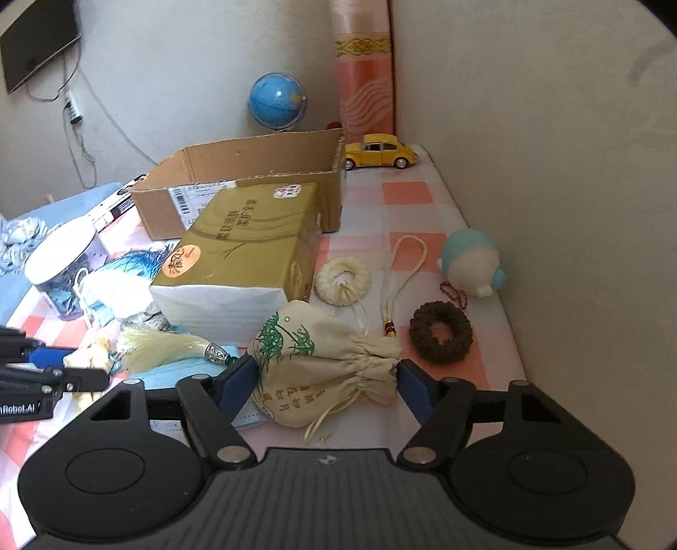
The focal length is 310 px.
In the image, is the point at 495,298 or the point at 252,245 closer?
the point at 252,245

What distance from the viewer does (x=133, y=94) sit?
1.00 metres

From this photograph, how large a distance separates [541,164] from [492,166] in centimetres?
8.1

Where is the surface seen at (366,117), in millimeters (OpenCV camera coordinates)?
(96, -467, 760)

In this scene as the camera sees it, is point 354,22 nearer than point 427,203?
No

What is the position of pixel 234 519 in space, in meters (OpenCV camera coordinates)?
(-0.016, 0.037, 0.039)

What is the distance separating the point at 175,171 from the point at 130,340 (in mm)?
272

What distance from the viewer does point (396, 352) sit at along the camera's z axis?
0.431 feet

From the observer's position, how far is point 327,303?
23.3cm

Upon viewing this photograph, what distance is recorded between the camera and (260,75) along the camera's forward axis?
100.7cm

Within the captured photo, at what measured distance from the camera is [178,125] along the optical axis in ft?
3.74

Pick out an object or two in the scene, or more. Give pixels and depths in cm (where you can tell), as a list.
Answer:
- beige drawstring pouch [322, 364]: 12.7 cm
- brown scrunchie [442, 337]: 20.0 cm
- gold tissue pack [246, 250]: 19.2 cm
- open cardboard box [254, 178]
- cream scrunchie [343, 281]: 24.3 cm
- small doll [470, 265]: 20.5 cm

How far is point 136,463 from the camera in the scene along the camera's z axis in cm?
4.7

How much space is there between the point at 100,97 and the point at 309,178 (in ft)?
5.01

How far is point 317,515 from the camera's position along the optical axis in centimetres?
4.1

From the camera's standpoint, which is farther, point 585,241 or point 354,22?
point 354,22

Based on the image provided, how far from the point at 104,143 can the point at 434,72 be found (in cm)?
156.9

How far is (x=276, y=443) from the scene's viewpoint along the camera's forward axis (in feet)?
0.52
